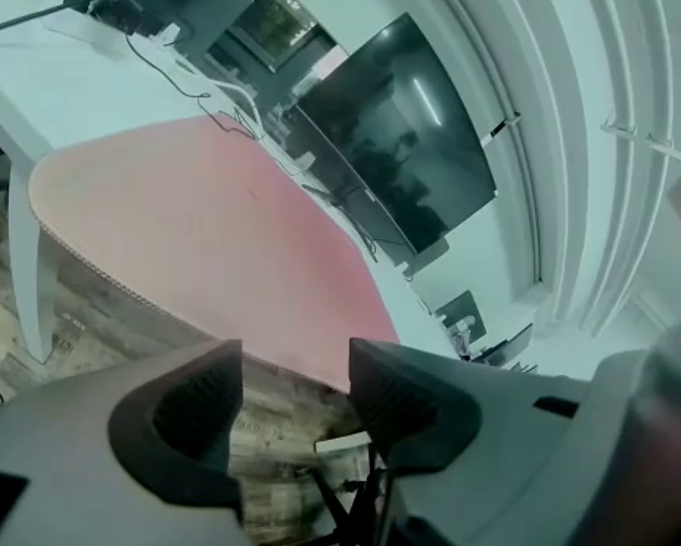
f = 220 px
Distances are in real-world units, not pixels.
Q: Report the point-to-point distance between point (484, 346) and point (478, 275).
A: Straight line: 3.0 feet.
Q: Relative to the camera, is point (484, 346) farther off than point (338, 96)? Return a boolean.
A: true
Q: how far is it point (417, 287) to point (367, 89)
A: 4.4 feet or so.
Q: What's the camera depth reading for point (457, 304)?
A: 4.4 feet, roughly.
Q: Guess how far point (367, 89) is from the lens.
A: Estimated at 1.4 feet.
